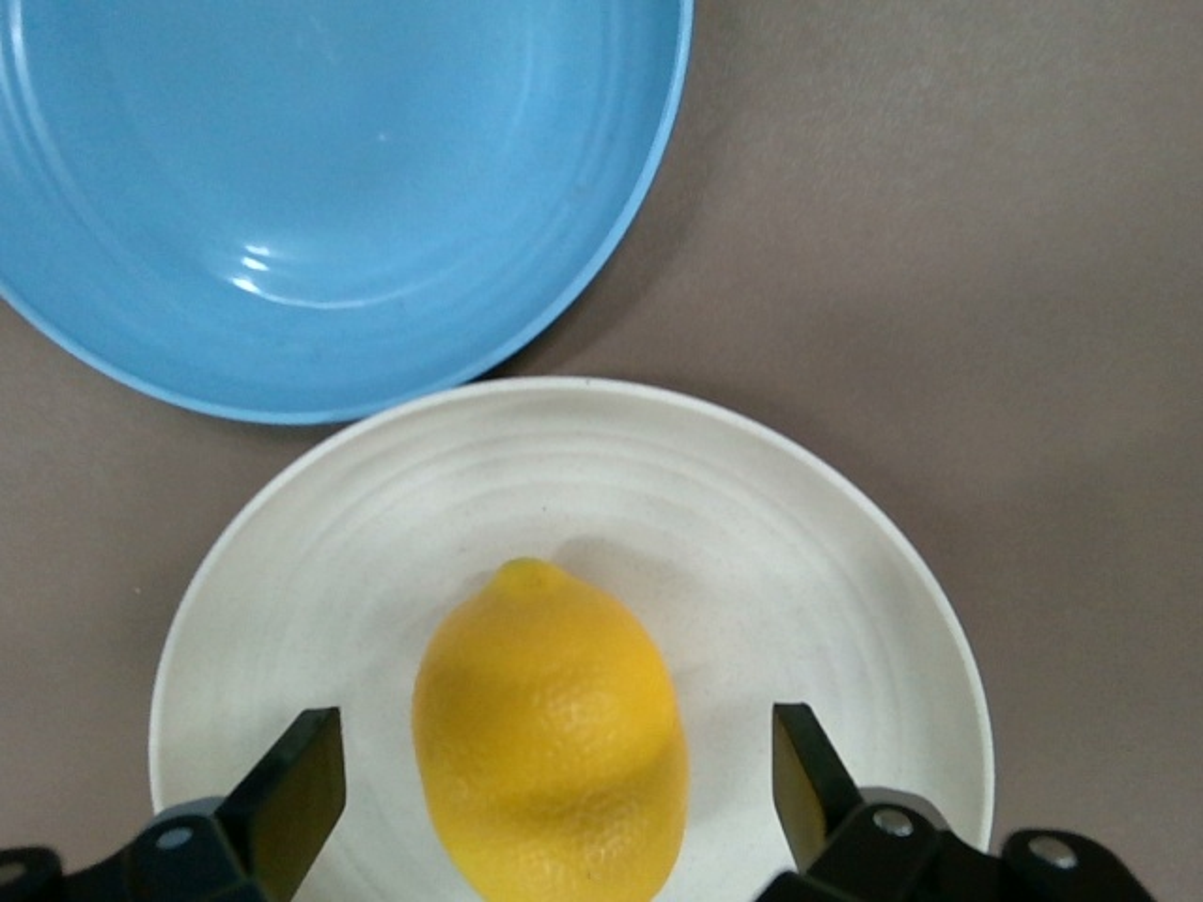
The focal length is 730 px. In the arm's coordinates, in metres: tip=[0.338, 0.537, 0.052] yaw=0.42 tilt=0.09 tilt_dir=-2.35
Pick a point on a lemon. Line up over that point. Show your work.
Lemon: at (549, 735)
Spot straight below the gripper: (558, 718)
Error right in the picture ≈ -0.001 m
Error up in the picture ≈ 0.001 m
Picture right, in the arm's axes = (cos(yaw), sin(yaw)) = (cos(0.42), sin(0.42)) = (0.913, 0.408)
Picture up, in the arm's axes = (-sin(yaw), cos(yaw)) = (-0.408, 0.913)
Move = error right × picture right + error up × picture up = -0.001 × (0.913, 0.408) + 0.001 × (-0.408, 0.913) = (-0.001, 0.001) m
Goal = tip + move = (0.338, 0.537) + (-0.001, 0.001) = (0.337, 0.538) m
Distance to move = √((-0.001)² + 0.001²) = 0.001 m
Lined up to begin with (within 0.02 m)? 0.001 < 0.02, so yes
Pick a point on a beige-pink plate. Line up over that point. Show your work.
Beige-pink plate: at (809, 566)
Spot straight below the gripper: (558, 718)
Error right in the picture ≈ 0.062 m
Error up in the picture ≈ 0.025 m
Picture right, in the arm's axes = (cos(yaw), sin(yaw)) = (cos(0.42), sin(0.42)) = (0.913, 0.408)
Picture up, in the arm's axes = (-sin(yaw), cos(yaw)) = (-0.408, 0.913)
Move = error right × picture right + error up × picture up = 0.062 × (0.913, 0.408) + 0.025 × (-0.408, 0.913) = (0.046, 0.048) m
Goal = tip + move = (0.338, 0.537) + (0.046, 0.048) = (0.384, 0.585) m
Distance to move = √(0.046² + 0.048²) = 0.066 m
Lined up to begin with (within 0.02 m)? 0.066 ≥ 0.02, so no
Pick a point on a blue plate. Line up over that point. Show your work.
Blue plate: at (341, 188)
Spot straight below the gripper: (558, 718)
Error right in the picture ≈ -0.063 m
Error up in the picture ≈ 0.126 m
Picture right, in the arm's axes = (cos(yaw), sin(yaw)) = (cos(0.42), sin(0.42)) = (0.913, 0.408)
Picture up, in the arm's axes = (-sin(yaw), cos(yaw)) = (-0.408, 0.913)
Move = error right × picture right + error up × picture up = -0.063 × (0.913, 0.408) + 0.126 × (-0.408, 0.913) = (-0.109, 0.089) m
Goal = tip + move = (0.338, 0.537) + (-0.109, 0.089) = (0.229, 0.626) m
Distance to move = √((-0.109)² + 0.089²) = 0.141 m
Lined up to begin with (within 0.02 m)? 0.141 ≥ 0.02, so no
